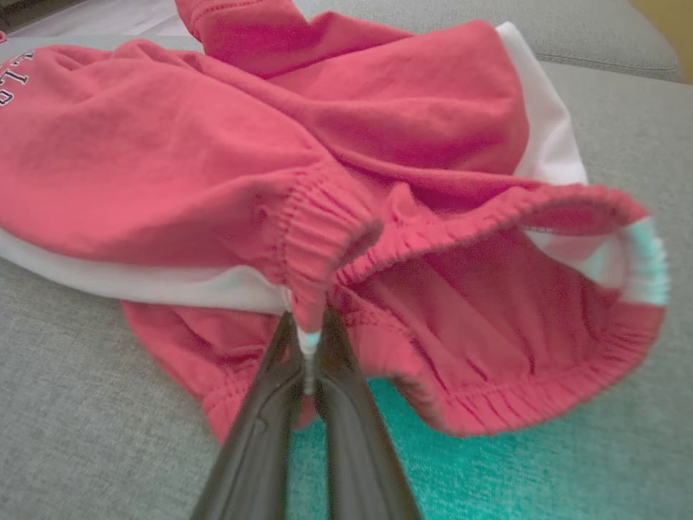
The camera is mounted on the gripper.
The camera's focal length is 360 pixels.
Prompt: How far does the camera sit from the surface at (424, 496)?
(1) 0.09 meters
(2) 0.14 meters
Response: 1

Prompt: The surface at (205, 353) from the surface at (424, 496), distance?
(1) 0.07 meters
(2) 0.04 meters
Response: 1

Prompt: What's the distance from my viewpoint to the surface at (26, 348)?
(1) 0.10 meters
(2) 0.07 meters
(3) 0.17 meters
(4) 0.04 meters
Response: 1

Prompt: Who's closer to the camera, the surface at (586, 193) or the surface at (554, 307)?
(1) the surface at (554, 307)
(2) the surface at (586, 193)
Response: 2

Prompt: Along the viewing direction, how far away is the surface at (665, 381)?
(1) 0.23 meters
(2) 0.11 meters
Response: 2

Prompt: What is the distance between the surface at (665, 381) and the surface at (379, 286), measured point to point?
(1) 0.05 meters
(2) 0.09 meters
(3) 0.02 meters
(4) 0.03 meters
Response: 2

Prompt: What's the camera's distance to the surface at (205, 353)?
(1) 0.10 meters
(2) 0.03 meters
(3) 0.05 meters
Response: 1

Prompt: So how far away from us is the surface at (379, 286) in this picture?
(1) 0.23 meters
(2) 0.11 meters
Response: 2

